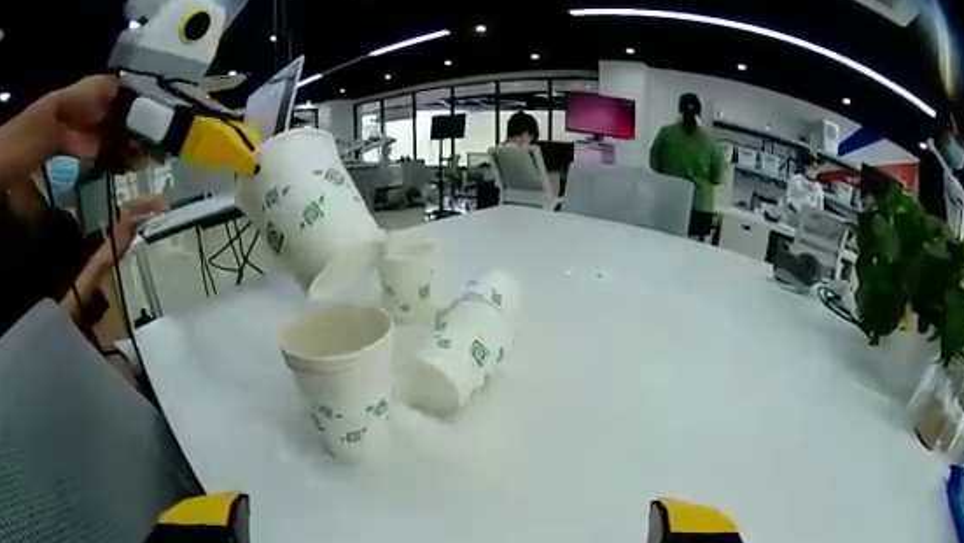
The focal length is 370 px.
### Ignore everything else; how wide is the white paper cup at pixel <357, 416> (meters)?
0.058

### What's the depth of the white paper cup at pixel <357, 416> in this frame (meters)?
0.216

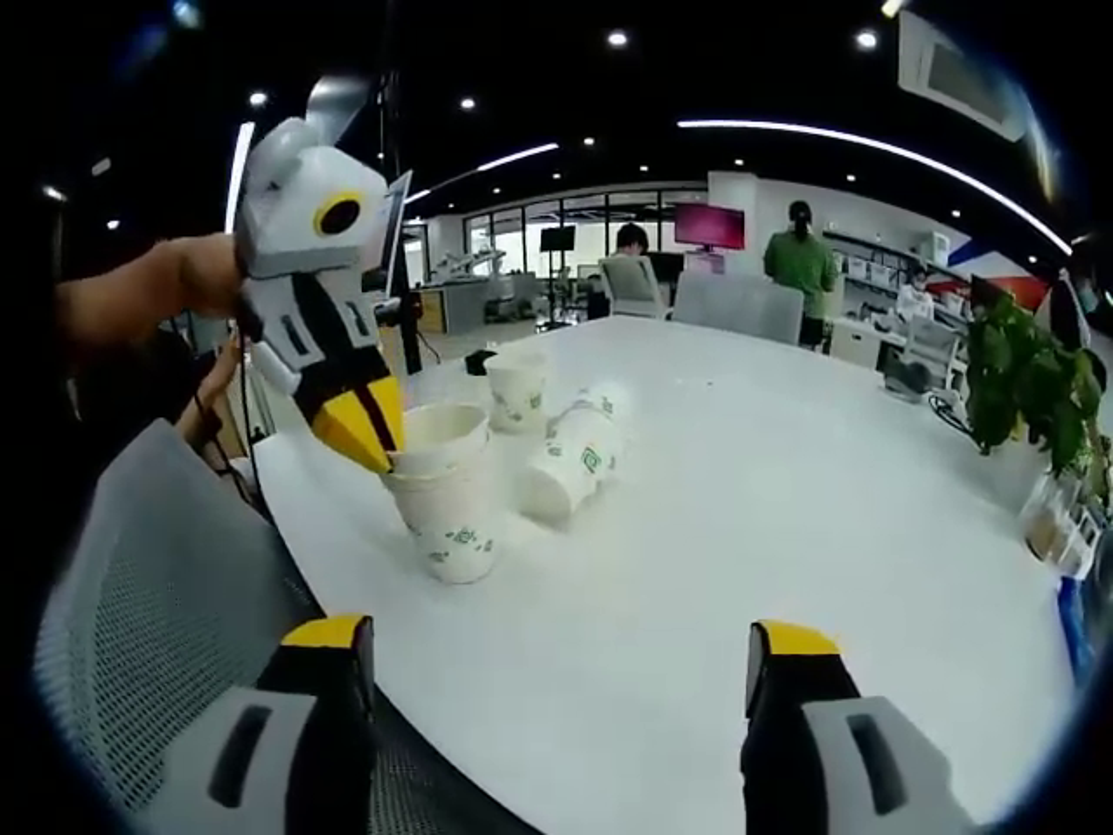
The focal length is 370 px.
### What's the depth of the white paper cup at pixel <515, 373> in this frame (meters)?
0.397

